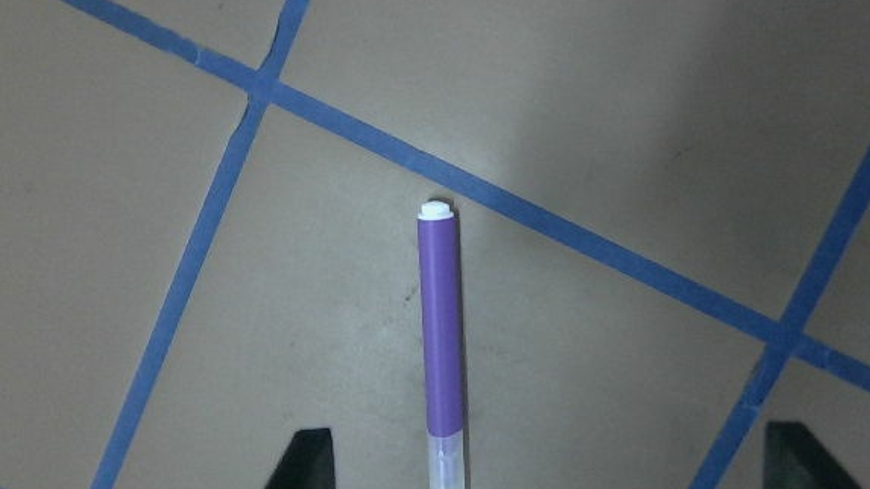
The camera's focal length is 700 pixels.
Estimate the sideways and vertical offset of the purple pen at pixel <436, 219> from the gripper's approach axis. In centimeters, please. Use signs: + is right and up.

(-3.5, 3.0)

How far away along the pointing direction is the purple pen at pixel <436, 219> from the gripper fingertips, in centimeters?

13.2

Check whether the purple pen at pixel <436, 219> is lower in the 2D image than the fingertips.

no

